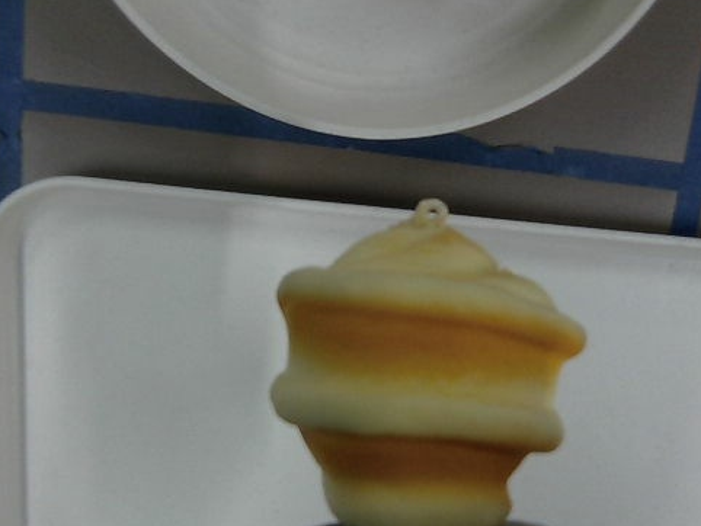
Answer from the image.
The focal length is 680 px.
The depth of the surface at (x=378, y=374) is 114 millimeters.
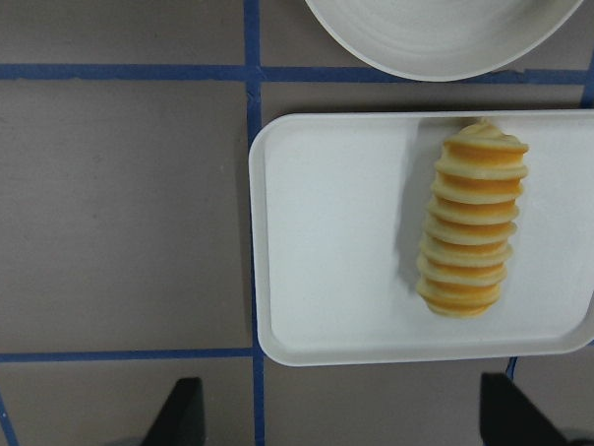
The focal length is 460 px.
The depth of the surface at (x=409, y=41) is 295 millimeters.
